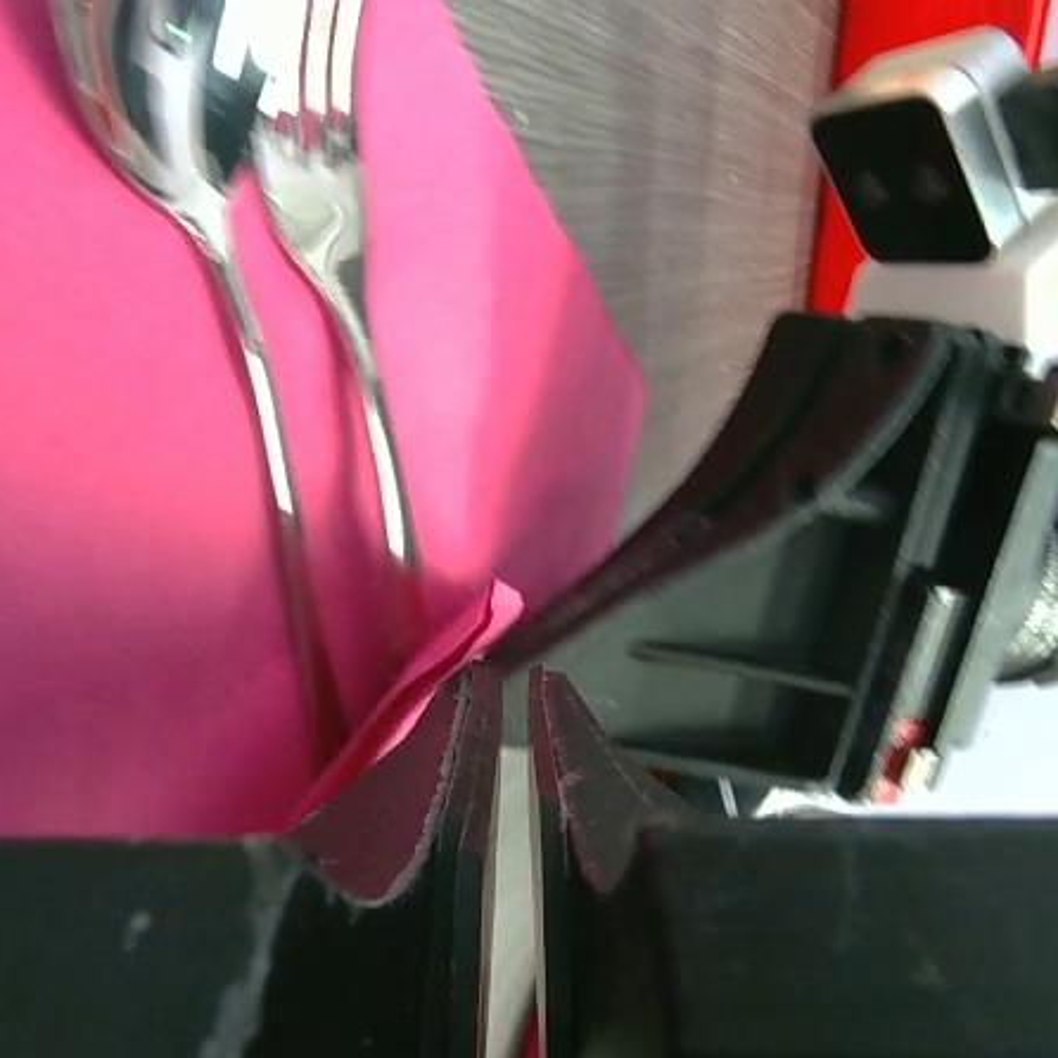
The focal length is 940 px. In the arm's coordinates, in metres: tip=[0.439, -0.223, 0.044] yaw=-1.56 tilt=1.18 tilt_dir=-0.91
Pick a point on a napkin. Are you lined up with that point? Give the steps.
Napkin: at (32, 625)
Going straight down, the gripper lands at: (362, 656)
Offset right in the picture ≈ -0.059 m
Offset up in the picture ≈ 0.024 m
Picture right, in the arm's axes = (cos(yaw), sin(yaw)) = (cos(-1.56), sin(-1.56)) = (0.011, -1.000)
Picture up, in the arm's axes = (-sin(yaw), cos(yaw)) = (1.000, 0.011)
Move = offset right × picture right + offset up × picture up = -0.059 × (0.011, -1.000) + 0.024 × (1.000, 0.011) = (0.023, 0.059) m
Target = tip + move = (0.439, -0.223) + (0.023, 0.059) = (0.462, -0.164) m
Length of the move = √(0.023² + 0.059²) = 0.063 m
Lined up (within 0.02 m)? 0.063 ≥ 0.02, so no
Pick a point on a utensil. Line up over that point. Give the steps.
Utensil: at (167, 74)
Going straight down, the gripper lands at: (362, 656)
Offset right in the picture ≈ -0.042 m
Offset up in the picture ≈ 0.082 m
Picture right, in the arm's axes = (cos(yaw), sin(yaw)) = (cos(-1.56), sin(-1.56)) = (0.011, -1.000)
Picture up, in the arm's axes = (-sin(yaw), cos(yaw)) = (1.000, 0.011)
Move = offset right × picture right + offset up × picture up = -0.042 × (0.011, -1.000) + 0.082 × (1.000, 0.011) = (0.082, 0.043) m
Target = tip + move = (0.439, -0.223) + (0.082, 0.043) = (0.521, -0.180) m
Length of the move = √(0.082² + 0.043²) = 0.093 m
Already lined up (within 0.02 m)? 0.093 ≥ 0.02, so no
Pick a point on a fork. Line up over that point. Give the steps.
Fork: at (304, 145)
Going straight down, the gripper lands at: (362, 656)
Offset right in the picture ≈ -0.013 m
Offset up in the picture ≈ 0.079 m
Picture right, in the arm's axes = (cos(yaw), sin(yaw)) = (cos(-1.56), sin(-1.56)) = (0.011, -1.000)
Picture up, in the arm's axes = (-sin(yaw), cos(yaw)) = (1.000, 0.011)
Move = offset right × picture right + offset up × picture up = -0.013 × (0.011, -1.000) + 0.079 × (1.000, 0.011) = (0.079, 0.014) m
Target = tip + move = (0.439, -0.223) + (0.079, 0.014) = (0.518, -0.209) m
Length of the move = √(0.079² + 0.014²) = 0.080 m
Already lined up (within 0.02 m)? 0.080 ≥ 0.02, so no
